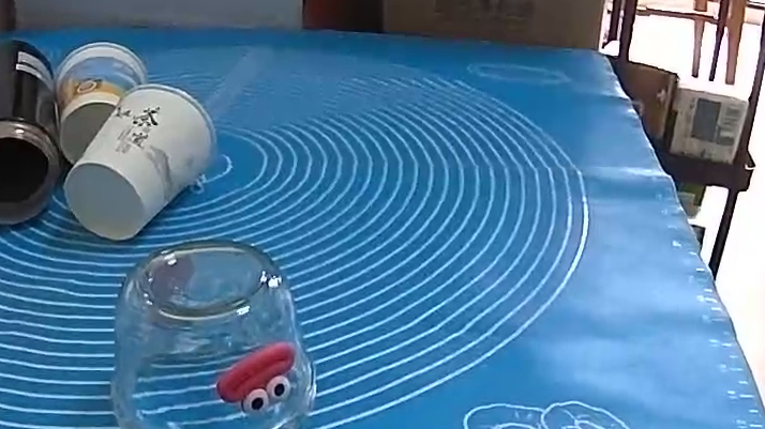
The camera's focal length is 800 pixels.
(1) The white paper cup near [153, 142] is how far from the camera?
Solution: Roughly 42.9 centimetres.
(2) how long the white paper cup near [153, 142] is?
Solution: Roughly 9.7 centimetres at its longest.
